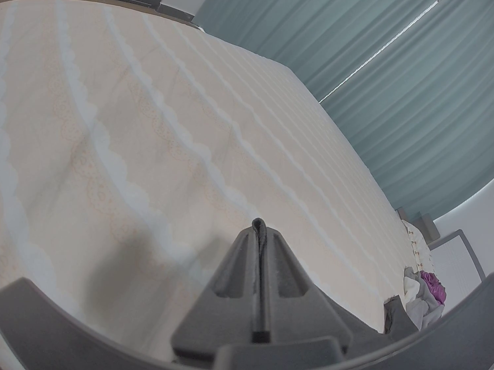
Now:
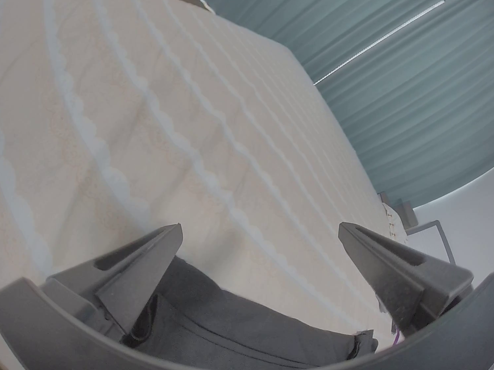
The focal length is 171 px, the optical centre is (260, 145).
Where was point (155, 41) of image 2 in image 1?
[123, 57]
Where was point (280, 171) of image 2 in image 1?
[290, 215]
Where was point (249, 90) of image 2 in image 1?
[246, 112]
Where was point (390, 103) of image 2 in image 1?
[399, 114]
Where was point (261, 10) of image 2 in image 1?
[258, 32]
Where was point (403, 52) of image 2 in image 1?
[405, 59]
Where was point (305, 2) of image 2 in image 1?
[302, 20]
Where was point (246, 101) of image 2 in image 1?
[242, 126]
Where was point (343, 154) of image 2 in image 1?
[358, 175]
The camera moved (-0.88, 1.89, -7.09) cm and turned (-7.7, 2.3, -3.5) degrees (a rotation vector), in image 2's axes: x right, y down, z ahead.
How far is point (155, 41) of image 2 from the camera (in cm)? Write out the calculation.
Match in image 1: (123, 57)
Lens distortion: too large to triangulate
Depth ~ 20.9 cm
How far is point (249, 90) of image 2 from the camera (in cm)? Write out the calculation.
Match in image 1: (246, 112)
Lens distortion: small
Without the rotation = (246, 112) rotated by (7.7, -2.3, 3.5) degrees = (241, 86)
Parallax in x = 241 - 249 = -8 px, too small to triangulate
Depth ~ 35.2 cm
